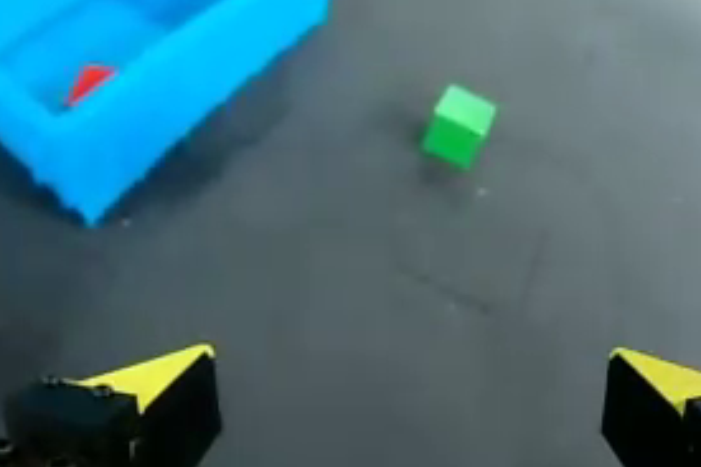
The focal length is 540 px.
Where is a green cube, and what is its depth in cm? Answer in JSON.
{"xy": [458, 128], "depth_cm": 29.2}
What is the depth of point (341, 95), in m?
0.323
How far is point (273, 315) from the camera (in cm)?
21.8
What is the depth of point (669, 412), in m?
0.071
